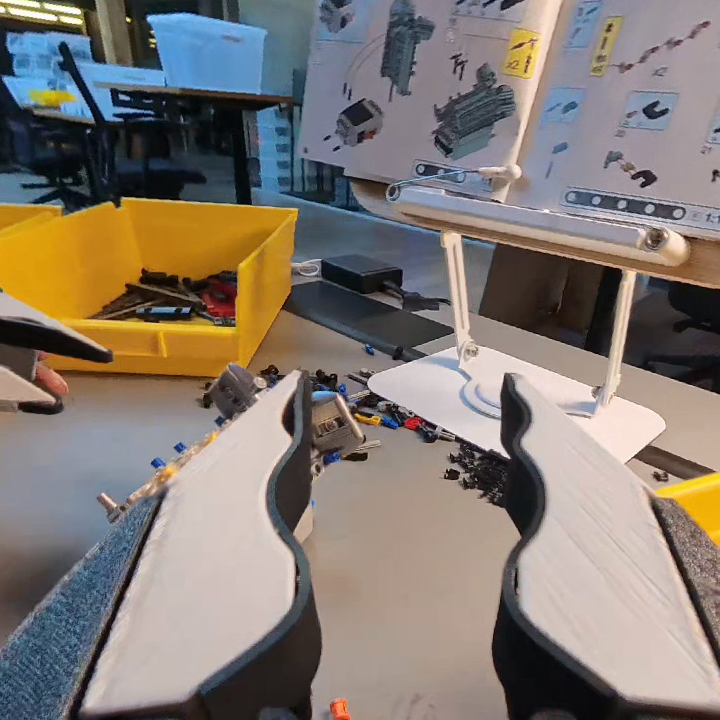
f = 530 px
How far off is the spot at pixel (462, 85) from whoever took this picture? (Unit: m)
Around 0.373 meters
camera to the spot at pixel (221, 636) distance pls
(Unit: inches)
Around 2.6 inches
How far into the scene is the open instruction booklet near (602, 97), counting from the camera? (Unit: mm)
Around 331 millimeters
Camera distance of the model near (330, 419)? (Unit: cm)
Around 28.3 centimeters
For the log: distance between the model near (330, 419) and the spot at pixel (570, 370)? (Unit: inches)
Around 13.1 inches
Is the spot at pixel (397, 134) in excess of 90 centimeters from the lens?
No
